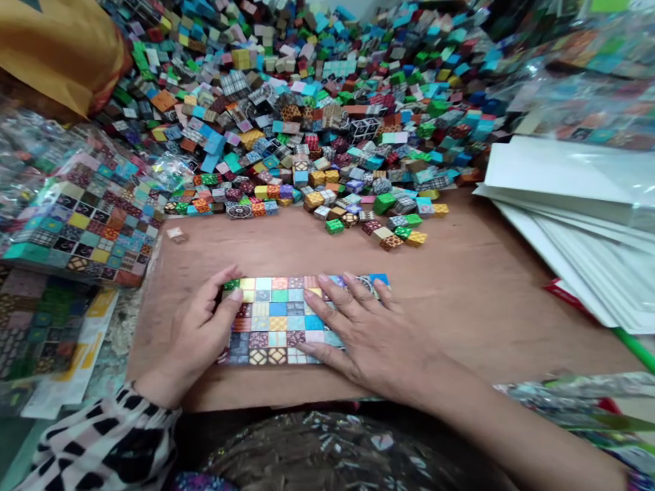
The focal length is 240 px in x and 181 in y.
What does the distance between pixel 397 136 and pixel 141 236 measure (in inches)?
17.67

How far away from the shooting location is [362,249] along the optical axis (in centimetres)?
35.4

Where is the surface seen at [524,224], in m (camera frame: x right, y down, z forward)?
(0.254, -0.037, 0.371)

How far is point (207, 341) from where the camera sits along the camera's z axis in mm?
203

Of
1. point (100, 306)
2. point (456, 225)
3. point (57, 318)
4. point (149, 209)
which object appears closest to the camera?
point (57, 318)

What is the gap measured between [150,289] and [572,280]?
520 millimetres

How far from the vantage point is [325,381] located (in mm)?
251

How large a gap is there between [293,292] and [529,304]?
0.903ft

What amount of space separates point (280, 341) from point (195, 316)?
0.097m

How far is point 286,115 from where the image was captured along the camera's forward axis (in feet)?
1.170

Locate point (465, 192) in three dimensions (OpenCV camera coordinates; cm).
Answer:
(21.9, -11.5, 43.8)

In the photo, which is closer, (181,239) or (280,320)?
(280,320)

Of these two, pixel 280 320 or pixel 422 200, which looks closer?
pixel 280 320

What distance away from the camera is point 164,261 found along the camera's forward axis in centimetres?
31.1

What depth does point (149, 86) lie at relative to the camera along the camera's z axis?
0.406m

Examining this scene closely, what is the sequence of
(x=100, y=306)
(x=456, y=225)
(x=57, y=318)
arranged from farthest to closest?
(x=456, y=225) → (x=100, y=306) → (x=57, y=318)

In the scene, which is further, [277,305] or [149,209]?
[149,209]

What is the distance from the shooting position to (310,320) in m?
0.266

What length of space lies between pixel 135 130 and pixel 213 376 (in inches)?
21.28

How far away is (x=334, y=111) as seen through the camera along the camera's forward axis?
0.374 meters

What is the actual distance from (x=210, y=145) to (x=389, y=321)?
414mm

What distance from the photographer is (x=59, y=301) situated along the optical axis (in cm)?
22.5

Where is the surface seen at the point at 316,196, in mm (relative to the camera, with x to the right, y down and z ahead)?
(-18, -96, 353)
